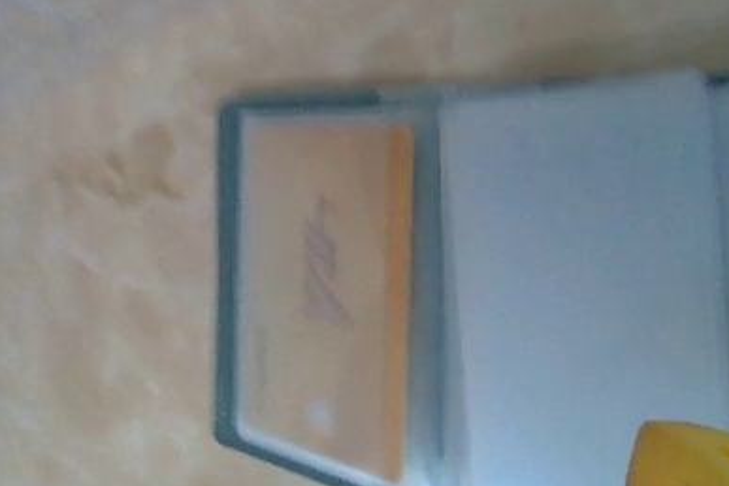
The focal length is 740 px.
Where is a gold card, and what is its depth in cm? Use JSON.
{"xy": [324, 230], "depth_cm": 18.9}
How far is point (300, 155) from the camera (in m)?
0.196
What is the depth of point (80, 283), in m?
0.286
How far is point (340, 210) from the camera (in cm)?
18.6
